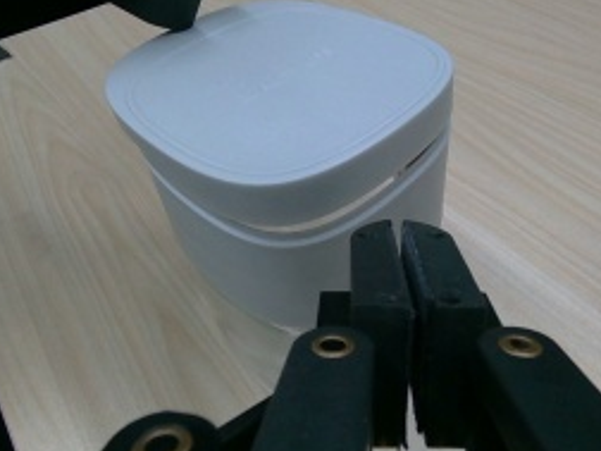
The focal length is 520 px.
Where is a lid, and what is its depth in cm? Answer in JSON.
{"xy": [280, 103], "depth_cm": 12.5}
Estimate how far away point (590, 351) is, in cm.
20.4
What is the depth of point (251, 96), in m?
0.128
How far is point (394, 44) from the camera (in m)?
0.139
